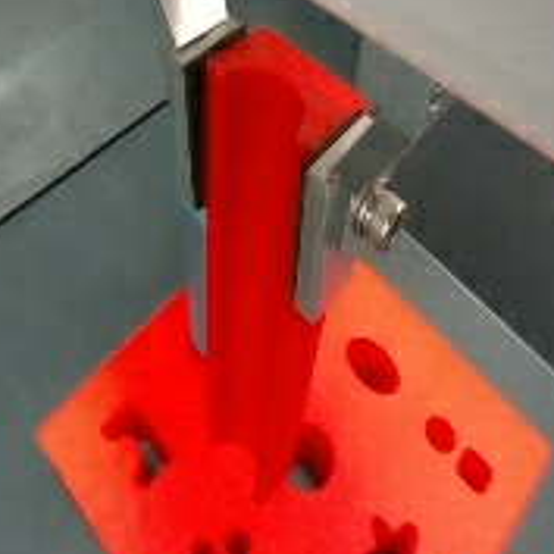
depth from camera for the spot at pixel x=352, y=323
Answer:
approx. 0.343 metres
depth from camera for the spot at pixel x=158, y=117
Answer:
approx. 0.494 metres
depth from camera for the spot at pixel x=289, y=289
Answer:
approx. 0.153 metres
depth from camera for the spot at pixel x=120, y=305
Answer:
approx. 0.388 metres
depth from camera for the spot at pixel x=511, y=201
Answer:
approx. 0.389 metres
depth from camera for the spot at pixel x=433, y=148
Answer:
approx. 0.415 metres
